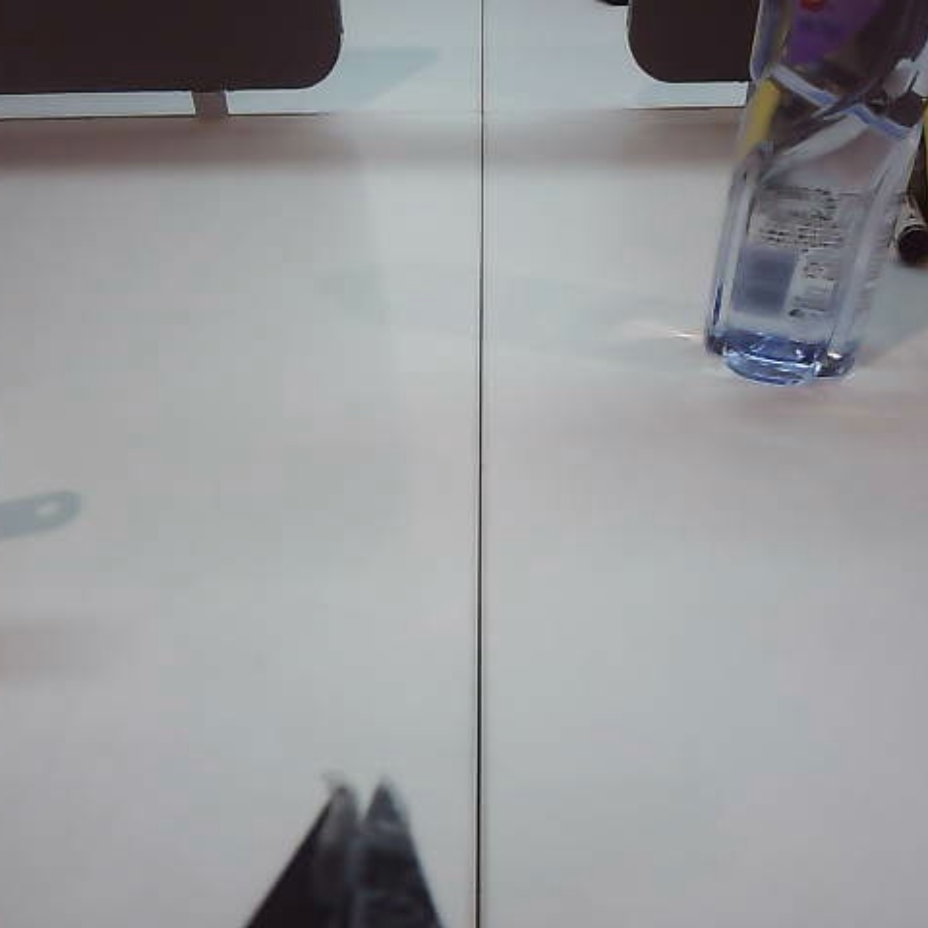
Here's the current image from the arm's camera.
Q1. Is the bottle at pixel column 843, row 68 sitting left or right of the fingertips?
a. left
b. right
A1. b.

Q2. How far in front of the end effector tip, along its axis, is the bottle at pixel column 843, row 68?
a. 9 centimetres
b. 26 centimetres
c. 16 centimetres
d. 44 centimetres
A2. b.

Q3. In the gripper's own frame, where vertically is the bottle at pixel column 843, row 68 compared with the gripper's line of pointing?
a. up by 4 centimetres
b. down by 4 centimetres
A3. a.

